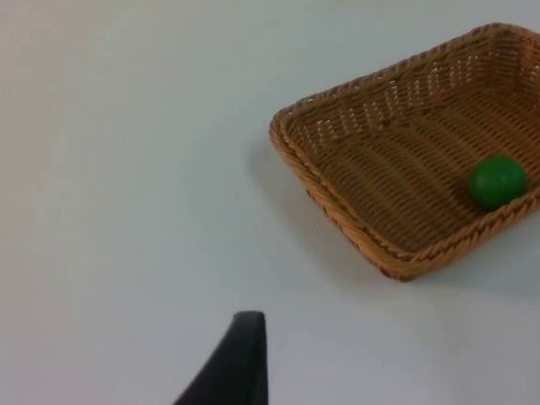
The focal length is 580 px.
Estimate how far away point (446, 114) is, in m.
0.576
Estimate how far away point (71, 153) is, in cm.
55.3
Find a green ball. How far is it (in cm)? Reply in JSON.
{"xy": [499, 179], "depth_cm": 46.8}
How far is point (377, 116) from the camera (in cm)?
54.9
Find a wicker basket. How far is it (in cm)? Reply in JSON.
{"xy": [384, 148], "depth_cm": 54.4}
